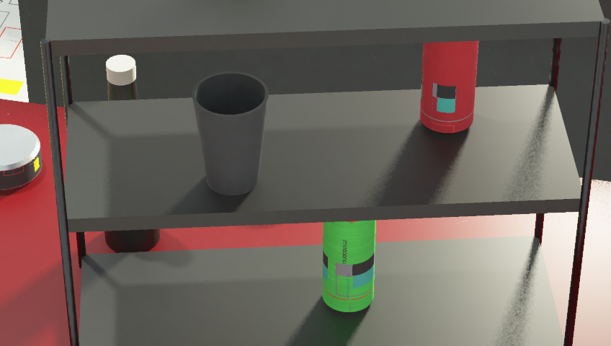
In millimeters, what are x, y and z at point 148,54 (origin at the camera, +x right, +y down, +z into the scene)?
(-201, -151, 2522)

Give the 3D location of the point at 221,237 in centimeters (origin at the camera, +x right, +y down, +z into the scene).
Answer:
(-9.2, 7.0, 215.7)

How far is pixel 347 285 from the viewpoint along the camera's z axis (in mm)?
2008

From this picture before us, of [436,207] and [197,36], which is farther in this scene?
[436,207]

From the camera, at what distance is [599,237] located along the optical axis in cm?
215.9

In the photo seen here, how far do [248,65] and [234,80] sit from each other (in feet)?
2.118

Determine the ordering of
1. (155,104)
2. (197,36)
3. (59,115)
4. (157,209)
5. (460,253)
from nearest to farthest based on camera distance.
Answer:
(197,36) → (157,209) → (155,104) → (460,253) → (59,115)

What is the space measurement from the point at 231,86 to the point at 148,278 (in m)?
0.307

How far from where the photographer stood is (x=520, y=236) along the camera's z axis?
2.134 m

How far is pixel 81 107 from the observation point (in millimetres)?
1979

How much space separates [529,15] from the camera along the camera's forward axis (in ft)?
5.736

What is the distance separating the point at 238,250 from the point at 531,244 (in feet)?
1.033

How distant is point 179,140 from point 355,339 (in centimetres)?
27.5

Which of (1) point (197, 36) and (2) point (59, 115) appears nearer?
(1) point (197, 36)

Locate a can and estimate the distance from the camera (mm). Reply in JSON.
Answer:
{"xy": [349, 264], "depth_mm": 1992}

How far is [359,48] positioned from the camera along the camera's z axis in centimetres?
244.5

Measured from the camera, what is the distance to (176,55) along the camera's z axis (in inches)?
98.97

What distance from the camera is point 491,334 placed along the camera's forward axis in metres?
2.012
